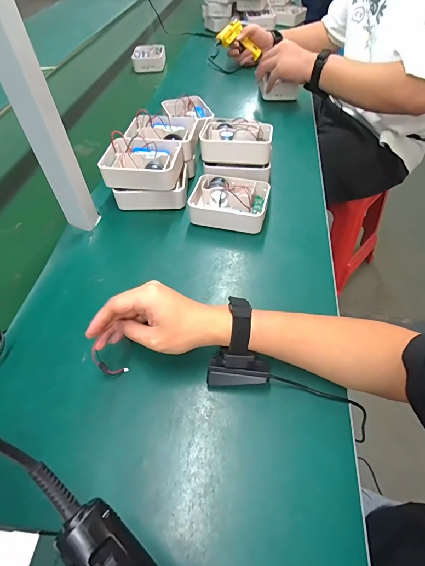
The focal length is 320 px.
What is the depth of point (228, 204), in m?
0.547
